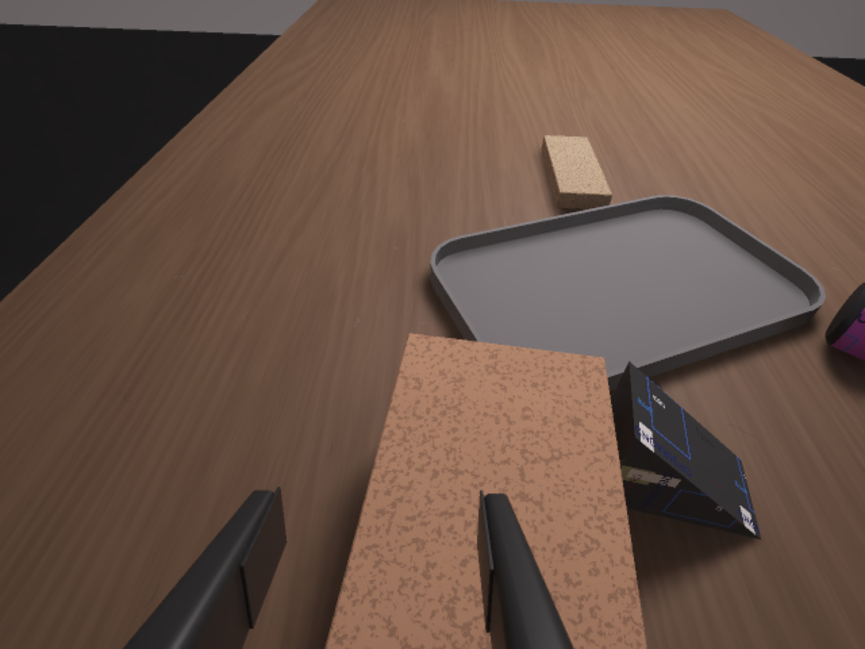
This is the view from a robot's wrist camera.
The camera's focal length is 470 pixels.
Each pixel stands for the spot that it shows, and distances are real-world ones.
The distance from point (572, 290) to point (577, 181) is 16 cm.
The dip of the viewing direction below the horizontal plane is 44°.
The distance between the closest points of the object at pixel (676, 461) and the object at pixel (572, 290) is 2 cm.
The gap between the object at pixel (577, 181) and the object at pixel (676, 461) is 27 cm.
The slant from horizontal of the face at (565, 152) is 0°.
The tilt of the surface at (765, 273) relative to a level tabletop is 1°.
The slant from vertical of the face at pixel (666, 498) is 0°.
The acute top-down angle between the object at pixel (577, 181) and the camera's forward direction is 2°.
